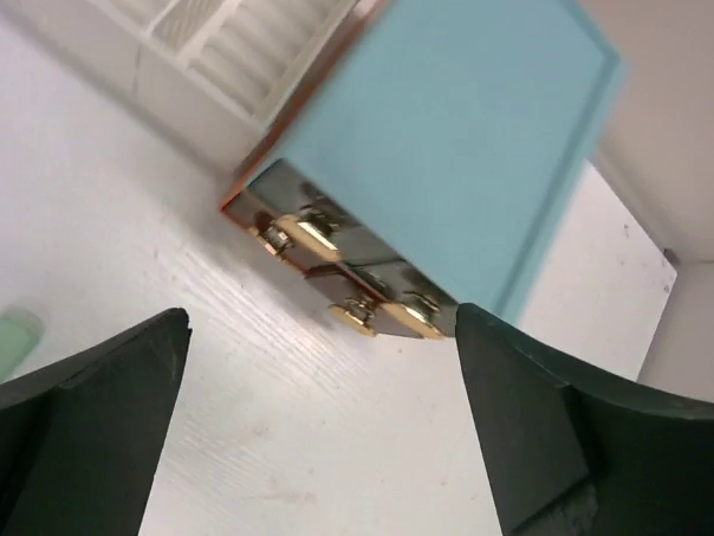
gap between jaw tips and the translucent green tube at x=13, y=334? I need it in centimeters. I'd put it at 22.8 cm.
